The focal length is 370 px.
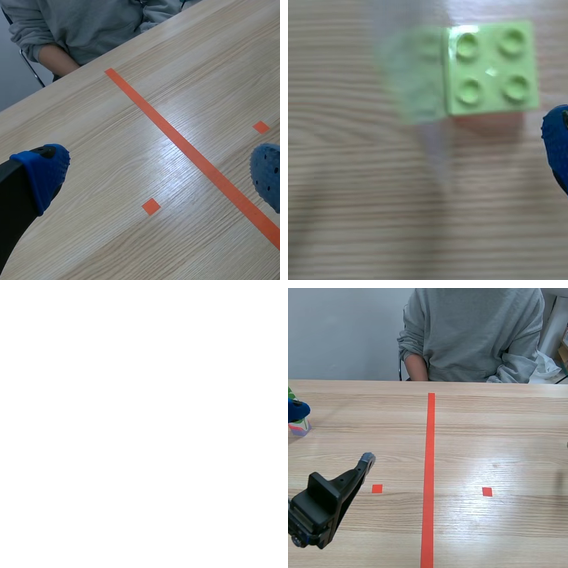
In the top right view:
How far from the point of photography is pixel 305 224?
18.4cm

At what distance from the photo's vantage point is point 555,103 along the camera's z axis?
17.1 centimetres

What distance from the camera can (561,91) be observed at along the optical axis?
17.1 centimetres

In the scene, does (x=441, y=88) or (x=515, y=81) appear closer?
(x=515, y=81)

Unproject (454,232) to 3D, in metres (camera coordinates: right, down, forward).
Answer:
(0.012, 0.043, 0.176)

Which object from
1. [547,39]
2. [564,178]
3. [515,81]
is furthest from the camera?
[547,39]

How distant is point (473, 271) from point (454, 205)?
31mm

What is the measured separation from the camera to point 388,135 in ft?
0.590

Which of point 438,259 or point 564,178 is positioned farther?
point 438,259

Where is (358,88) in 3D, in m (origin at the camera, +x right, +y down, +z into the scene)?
(-0.035, -0.026, 0.182)

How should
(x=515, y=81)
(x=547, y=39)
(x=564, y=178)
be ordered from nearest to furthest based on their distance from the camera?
(x=564, y=178)
(x=515, y=81)
(x=547, y=39)

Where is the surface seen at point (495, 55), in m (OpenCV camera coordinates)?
(0.026, -0.032, 0.134)

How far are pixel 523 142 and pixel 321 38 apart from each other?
11.4 cm

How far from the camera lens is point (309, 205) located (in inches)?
7.24

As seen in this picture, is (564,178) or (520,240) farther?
(520,240)

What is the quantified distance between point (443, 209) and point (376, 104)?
0.061m

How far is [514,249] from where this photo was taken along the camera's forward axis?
6.80 inches

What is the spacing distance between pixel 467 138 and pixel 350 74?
0.217 ft

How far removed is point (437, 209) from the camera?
17.7 centimetres

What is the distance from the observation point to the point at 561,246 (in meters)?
0.170

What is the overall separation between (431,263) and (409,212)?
2.6cm

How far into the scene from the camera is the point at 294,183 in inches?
7.27

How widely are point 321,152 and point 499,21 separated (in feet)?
0.357
